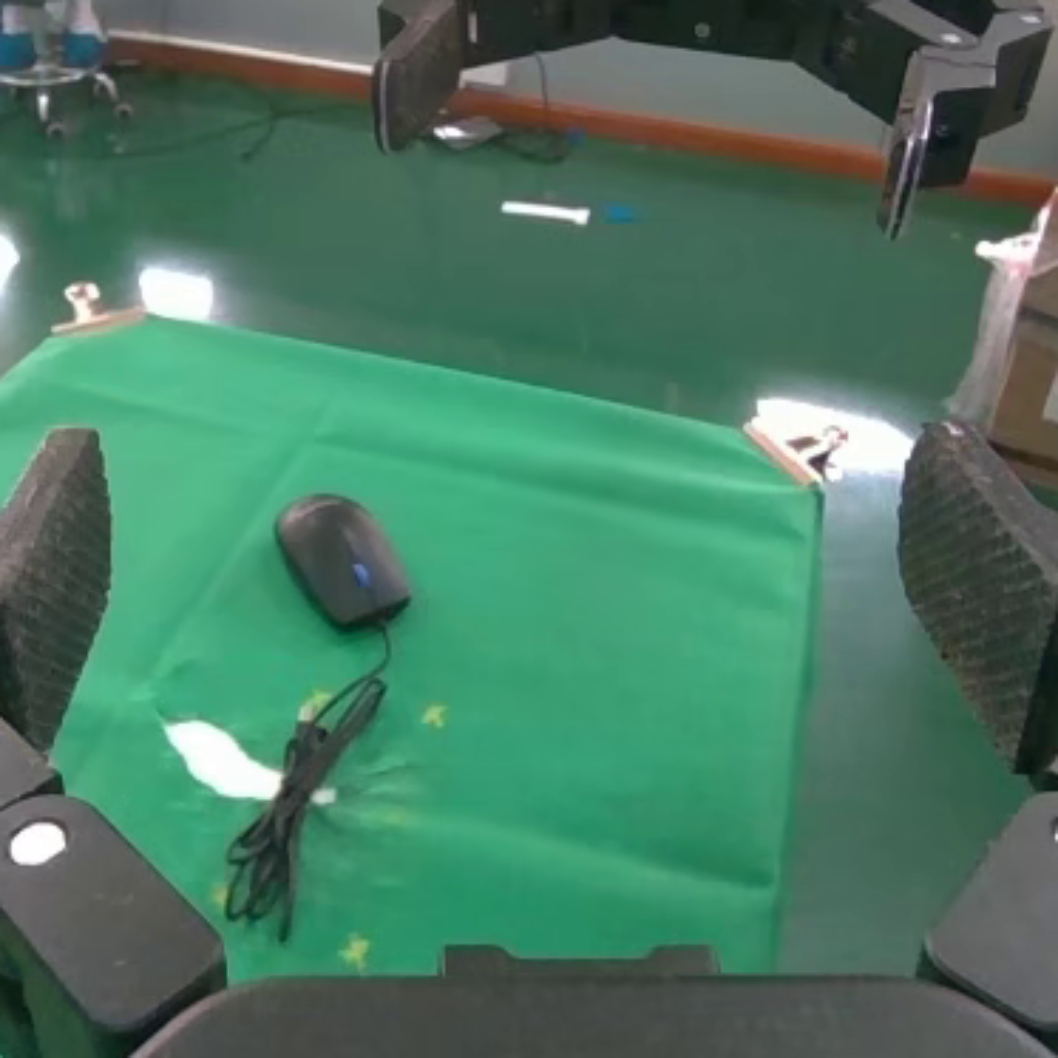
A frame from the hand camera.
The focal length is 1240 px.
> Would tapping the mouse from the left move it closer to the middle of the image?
Yes.
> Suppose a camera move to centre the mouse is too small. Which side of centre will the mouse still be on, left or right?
Left.
